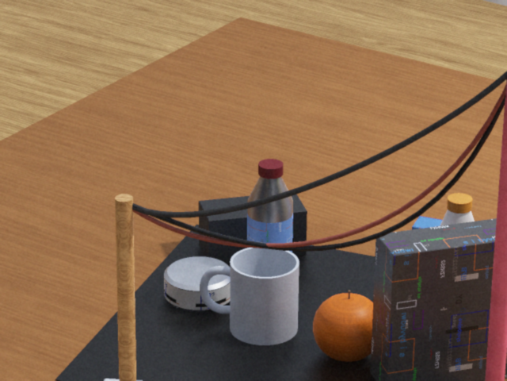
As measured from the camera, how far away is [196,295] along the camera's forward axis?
2.332 metres

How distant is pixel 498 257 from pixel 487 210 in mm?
594

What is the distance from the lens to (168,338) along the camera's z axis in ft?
7.509

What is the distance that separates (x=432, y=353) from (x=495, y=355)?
0.393 ft

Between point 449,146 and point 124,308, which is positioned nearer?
point 124,308

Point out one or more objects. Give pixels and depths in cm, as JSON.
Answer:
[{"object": "can", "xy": [188, 282], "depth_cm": 234.1}]

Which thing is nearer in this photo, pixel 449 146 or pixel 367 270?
pixel 367 270

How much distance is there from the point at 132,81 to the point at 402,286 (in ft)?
3.235

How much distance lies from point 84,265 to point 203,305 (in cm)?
19.7

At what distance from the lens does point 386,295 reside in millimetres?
2137

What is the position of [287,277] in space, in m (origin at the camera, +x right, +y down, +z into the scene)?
(0.040, 0.100, 2.249)

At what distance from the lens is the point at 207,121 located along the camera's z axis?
112.77 inches

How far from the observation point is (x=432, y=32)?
16.268 feet

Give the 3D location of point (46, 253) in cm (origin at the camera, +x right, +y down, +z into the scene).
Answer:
(-26.4, 8.0, 248.3)

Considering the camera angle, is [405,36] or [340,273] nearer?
[340,273]

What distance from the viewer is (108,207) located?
260.4 cm

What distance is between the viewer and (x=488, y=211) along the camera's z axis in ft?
8.544

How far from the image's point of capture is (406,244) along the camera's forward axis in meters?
2.123
